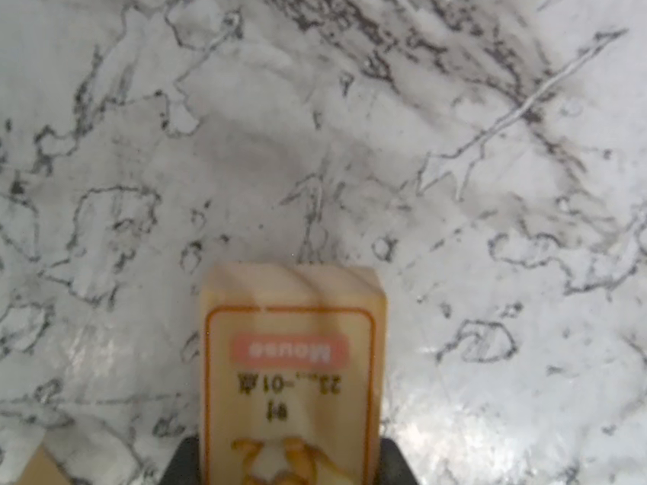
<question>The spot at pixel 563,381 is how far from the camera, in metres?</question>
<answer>0.115 m</answer>
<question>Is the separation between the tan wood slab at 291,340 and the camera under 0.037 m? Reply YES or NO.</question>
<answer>NO</answer>
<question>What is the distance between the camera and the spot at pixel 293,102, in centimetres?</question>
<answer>9.3 cm</answer>
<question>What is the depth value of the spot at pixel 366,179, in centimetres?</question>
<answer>9.8 cm</answer>
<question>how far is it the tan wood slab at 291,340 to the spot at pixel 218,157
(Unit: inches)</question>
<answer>1.4 in</answer>
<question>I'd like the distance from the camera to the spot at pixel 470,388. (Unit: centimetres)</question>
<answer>11.3 cm</answer>
